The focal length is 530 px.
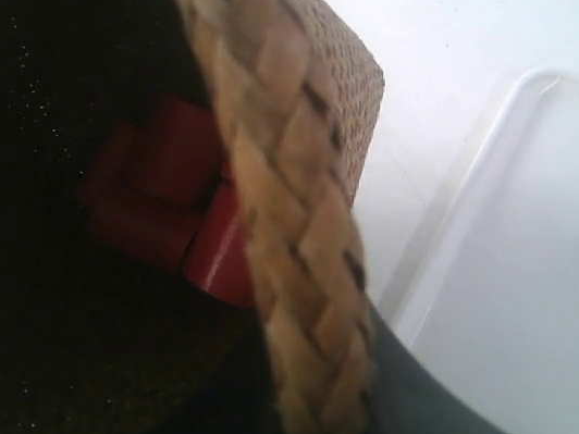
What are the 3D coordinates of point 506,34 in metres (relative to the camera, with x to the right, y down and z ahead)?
(0.165, -0.139, 0.397)

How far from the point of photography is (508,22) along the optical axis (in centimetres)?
40.0

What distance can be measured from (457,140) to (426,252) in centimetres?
8.6

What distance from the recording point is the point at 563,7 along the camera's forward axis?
1.312 feet

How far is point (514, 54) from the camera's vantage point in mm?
392

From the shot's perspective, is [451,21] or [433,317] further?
[451,21]

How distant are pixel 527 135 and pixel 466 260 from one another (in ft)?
0.337

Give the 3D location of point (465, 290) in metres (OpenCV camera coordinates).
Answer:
(0.113, 0.048, 0.345)

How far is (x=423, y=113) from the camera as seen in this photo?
15.17 inches

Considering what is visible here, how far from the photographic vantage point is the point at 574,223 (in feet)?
1.151

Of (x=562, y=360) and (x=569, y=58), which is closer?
(x=562, y=360)

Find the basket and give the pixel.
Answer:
(350, 74)

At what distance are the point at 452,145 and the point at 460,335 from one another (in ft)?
0.430

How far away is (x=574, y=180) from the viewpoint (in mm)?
359

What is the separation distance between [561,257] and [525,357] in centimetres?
6.9

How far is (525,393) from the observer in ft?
1.063

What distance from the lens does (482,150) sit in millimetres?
372
